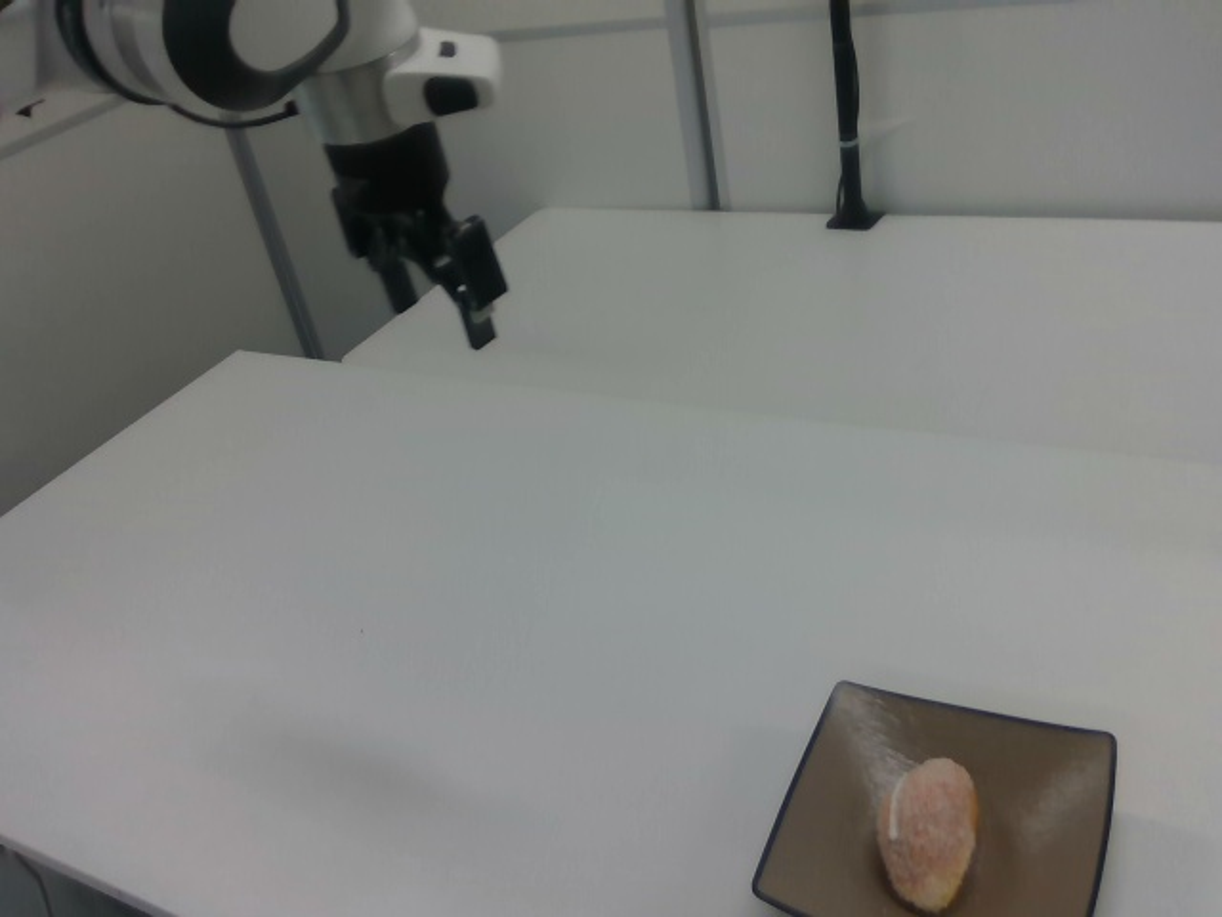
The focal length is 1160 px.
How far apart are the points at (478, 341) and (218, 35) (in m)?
0.290
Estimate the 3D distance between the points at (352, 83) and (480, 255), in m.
0.137
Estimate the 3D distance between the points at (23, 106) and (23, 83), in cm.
1.3
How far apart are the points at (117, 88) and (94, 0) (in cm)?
5.4
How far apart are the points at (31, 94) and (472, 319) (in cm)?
30.3
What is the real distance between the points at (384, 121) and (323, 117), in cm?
3.7
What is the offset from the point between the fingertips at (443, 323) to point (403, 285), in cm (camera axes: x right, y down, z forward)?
-3.3, -3.1, 1.5
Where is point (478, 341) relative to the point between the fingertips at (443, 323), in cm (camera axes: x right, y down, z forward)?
3.0, 1.7, -3.7
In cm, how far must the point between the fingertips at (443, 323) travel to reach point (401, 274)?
5.2
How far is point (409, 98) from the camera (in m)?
0.714
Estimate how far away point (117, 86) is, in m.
0.661
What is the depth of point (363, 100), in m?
0.707
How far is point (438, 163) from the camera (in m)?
0.770
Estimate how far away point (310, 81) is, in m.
0.701
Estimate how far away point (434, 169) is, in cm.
76.6
